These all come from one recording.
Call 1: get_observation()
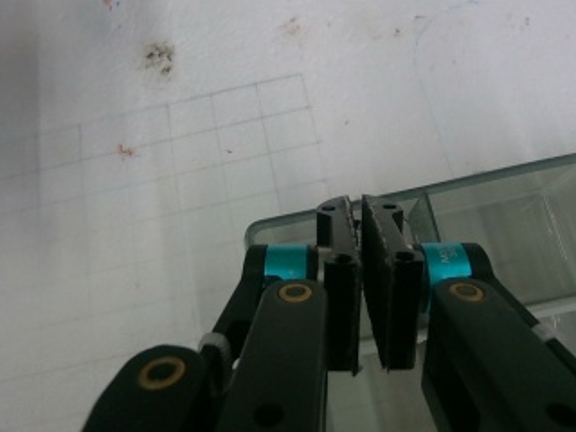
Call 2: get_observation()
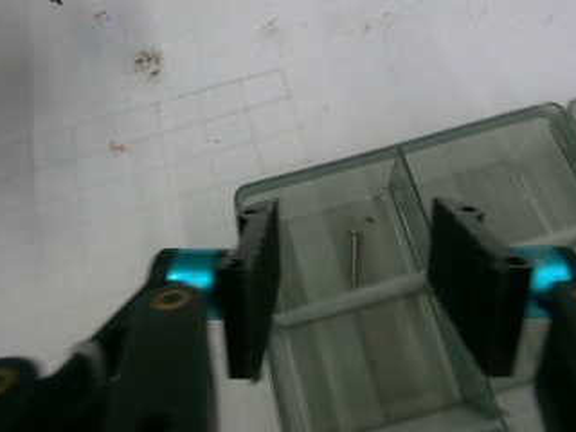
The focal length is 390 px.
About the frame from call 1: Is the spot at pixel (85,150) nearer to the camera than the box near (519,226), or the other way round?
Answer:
the box near (519,226)
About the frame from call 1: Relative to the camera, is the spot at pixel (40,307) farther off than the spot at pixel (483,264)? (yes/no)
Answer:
yes
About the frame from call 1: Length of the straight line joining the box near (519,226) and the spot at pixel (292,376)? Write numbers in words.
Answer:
one hundred fifty-three millimetres
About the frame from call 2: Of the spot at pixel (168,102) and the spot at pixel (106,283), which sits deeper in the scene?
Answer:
the spot at pixel (168,102)
